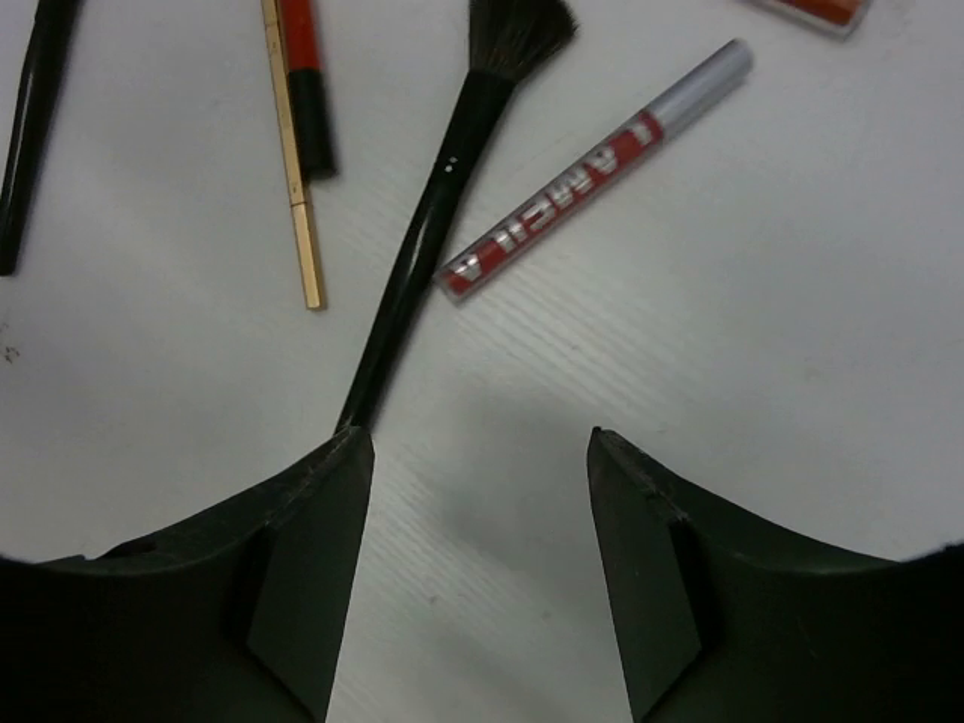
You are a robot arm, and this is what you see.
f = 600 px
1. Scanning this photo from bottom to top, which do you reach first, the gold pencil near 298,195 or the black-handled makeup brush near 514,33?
the gold pencil
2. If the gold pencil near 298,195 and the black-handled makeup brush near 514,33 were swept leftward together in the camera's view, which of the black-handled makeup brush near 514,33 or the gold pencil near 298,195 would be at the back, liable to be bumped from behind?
the black-handled makeup brush
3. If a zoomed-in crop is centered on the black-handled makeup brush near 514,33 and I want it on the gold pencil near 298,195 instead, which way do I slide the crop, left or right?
left
